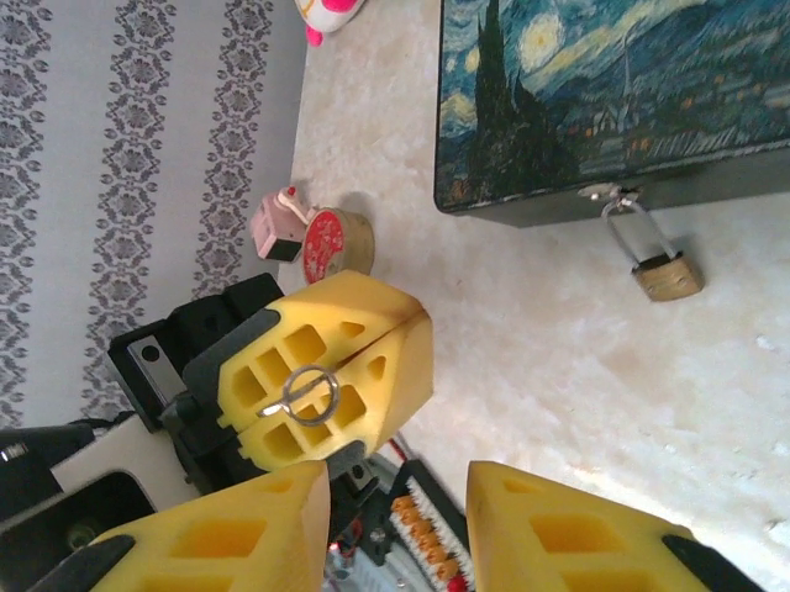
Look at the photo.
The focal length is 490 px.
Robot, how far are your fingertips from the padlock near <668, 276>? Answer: ~244 mm
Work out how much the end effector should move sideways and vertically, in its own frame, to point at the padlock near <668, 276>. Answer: right 156 mm and down 35 mm
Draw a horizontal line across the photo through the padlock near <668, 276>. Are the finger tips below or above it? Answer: below
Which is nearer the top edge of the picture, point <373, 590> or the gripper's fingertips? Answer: the gripper's fingertips
